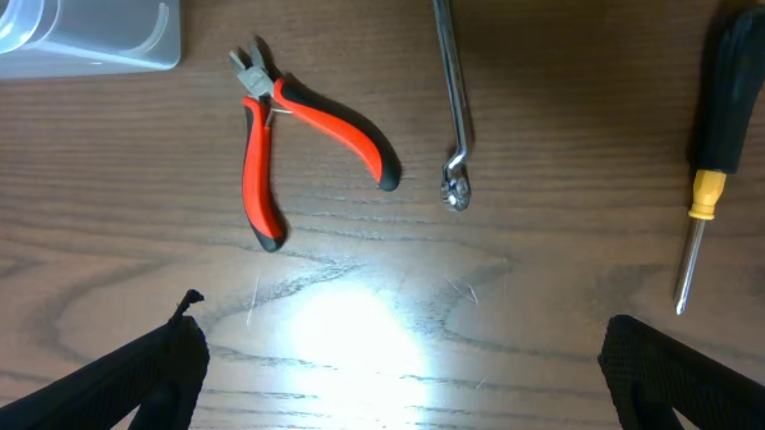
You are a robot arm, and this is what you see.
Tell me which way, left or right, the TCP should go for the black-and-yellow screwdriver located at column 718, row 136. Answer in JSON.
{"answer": "right"}
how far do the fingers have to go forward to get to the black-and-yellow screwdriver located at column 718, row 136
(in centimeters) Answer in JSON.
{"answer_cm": 11.8}
